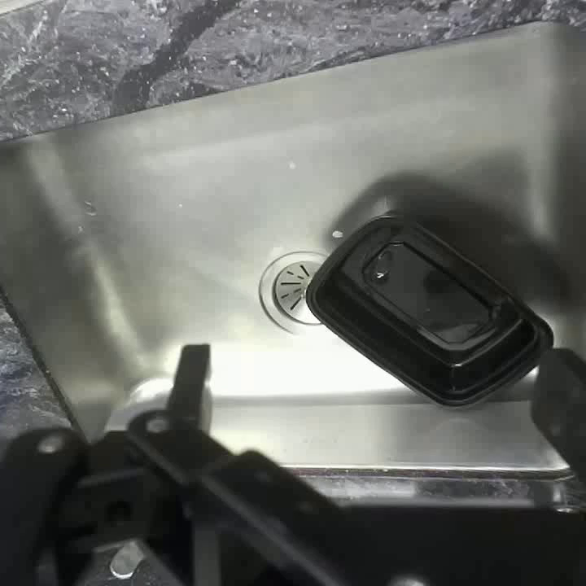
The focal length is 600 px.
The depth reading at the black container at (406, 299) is 637 mm.
